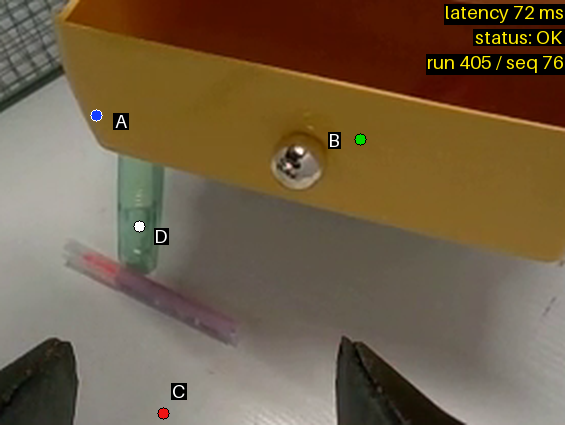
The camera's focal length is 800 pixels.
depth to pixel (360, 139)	311 mm
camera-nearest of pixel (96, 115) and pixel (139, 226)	pixel (96, 115)
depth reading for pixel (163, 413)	407 mm
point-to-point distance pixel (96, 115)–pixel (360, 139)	126 mm
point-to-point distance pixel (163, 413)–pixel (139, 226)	115 mm
